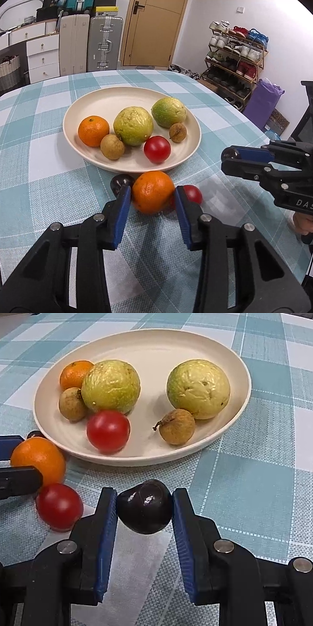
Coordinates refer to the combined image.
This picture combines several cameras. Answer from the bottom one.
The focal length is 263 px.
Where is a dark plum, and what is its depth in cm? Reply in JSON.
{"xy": [145, 506], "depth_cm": 11.4}
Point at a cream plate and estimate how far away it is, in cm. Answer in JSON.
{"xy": [234, 368], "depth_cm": 24.8}
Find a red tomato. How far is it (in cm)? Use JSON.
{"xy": [59, 506], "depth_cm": 15.6}
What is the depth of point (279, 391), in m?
0.250
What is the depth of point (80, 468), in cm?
20.9
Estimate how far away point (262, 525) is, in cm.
15.6
